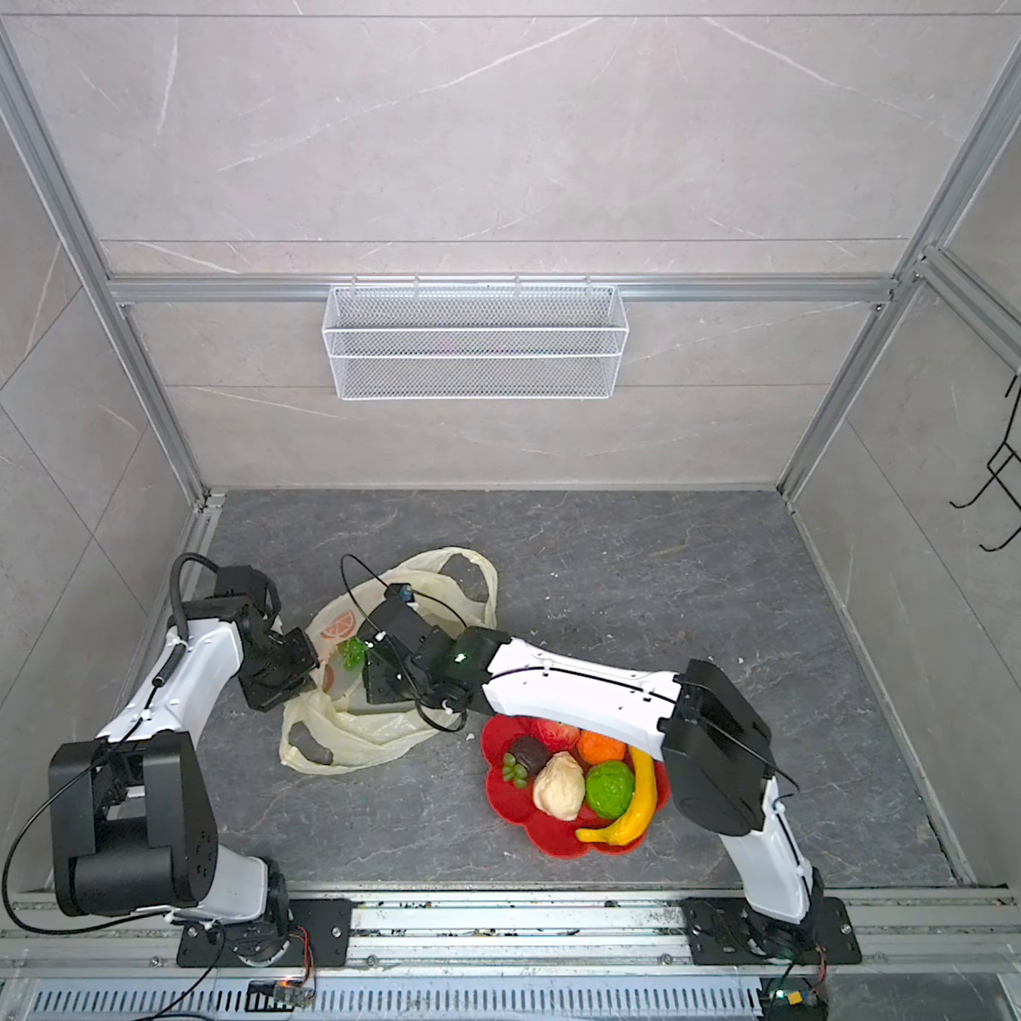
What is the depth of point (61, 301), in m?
0.87
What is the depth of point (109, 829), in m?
0.46
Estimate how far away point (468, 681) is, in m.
0.60
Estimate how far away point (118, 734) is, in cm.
46.8
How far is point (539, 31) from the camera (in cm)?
70.2
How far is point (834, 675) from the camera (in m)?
0.98
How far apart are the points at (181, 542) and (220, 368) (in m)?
0.36
